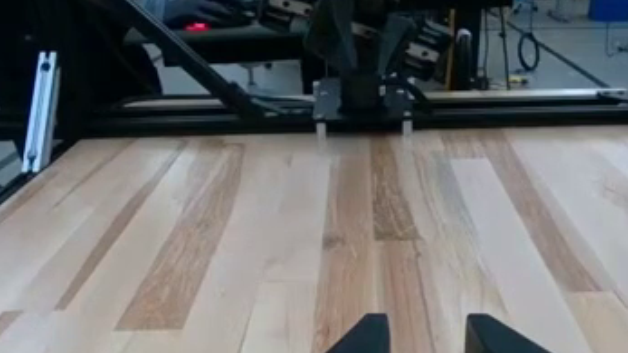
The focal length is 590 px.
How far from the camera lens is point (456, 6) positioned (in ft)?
3.83

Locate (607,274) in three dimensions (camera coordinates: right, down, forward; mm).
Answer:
(221, 73, 417)

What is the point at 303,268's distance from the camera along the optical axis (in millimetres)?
454

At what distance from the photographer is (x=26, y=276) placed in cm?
47.3

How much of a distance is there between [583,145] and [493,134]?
0.11 m

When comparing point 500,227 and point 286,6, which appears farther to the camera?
point 286,6

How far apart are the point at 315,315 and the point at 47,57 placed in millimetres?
521

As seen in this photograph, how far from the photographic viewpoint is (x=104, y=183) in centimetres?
63.9

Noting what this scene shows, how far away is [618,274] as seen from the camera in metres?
0.42

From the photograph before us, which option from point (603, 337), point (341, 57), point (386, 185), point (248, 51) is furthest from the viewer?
point (248, 51)

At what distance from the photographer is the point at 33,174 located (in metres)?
0.68

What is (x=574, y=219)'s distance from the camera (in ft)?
1.64

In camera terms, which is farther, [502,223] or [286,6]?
[286,6]

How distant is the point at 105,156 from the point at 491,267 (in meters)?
0.48

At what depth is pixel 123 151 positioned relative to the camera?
73.2 centimetres

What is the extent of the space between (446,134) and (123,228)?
39.3cm

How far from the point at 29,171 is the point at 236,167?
0.23 meters

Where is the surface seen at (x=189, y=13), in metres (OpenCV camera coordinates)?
(-0.220, -0.289, 1.114)

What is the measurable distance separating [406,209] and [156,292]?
0.765ft

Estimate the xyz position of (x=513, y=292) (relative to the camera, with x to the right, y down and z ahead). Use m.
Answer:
(0.143, 0.083, 0.405)

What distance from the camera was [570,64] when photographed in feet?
14.09

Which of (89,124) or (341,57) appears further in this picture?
(89,124)

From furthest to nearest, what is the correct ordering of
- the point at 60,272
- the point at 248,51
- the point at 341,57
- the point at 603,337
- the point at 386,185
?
1. the point at 248,51
2. the point at 386,185
3. the point at 341,57
4. the point at 60,272
5. the point at 603,337
